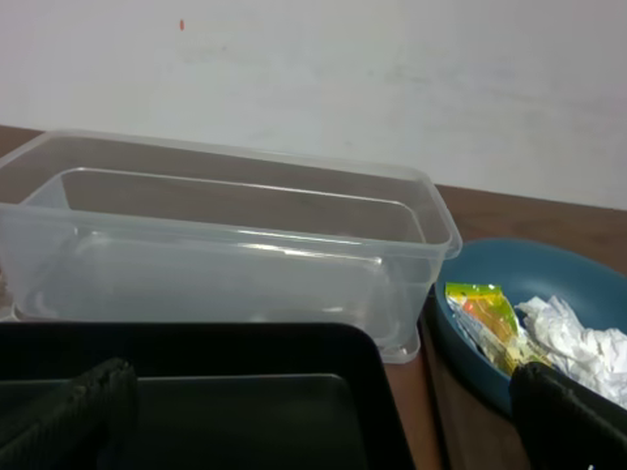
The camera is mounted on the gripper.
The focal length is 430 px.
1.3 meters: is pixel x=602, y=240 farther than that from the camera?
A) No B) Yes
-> A)
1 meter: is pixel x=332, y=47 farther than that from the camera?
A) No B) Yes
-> A)
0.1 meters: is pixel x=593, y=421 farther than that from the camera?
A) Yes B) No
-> B)
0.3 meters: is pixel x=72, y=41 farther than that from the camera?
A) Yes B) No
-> A)
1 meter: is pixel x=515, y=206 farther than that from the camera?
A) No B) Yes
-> A)
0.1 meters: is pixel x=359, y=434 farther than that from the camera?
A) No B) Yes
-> B)
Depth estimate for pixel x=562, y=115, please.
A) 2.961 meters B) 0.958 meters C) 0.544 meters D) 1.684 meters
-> C)
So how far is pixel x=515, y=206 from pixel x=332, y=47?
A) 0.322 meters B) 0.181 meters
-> A)
